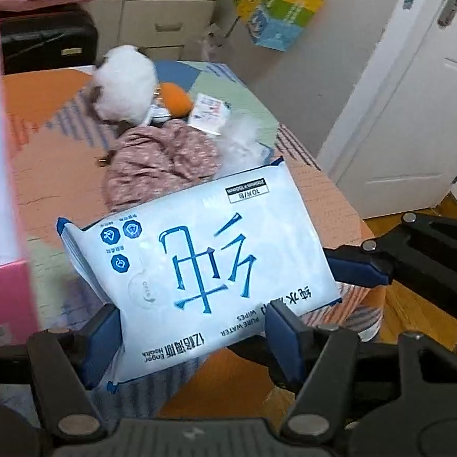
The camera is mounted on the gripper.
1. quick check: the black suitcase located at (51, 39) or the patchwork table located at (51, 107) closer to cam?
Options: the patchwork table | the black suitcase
the patchwork table
